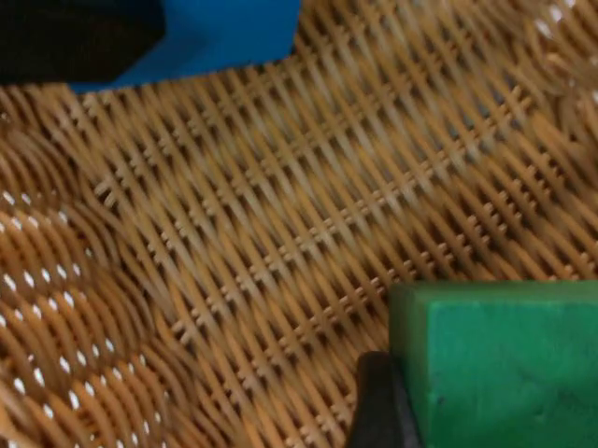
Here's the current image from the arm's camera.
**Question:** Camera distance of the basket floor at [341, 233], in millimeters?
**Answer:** About 170 millimeters from the camera.

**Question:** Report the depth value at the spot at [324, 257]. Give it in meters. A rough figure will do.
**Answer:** Maybe 0.17 meters.

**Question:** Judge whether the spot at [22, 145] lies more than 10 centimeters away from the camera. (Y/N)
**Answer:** Y

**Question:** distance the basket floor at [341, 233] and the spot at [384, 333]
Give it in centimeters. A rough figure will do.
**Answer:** It's about 3 centimeters.

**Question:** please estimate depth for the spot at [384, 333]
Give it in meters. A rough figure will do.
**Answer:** Somewhere near 0.17 meters.

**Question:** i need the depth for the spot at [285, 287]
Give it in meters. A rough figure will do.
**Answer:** 0.17 meters, roughly.

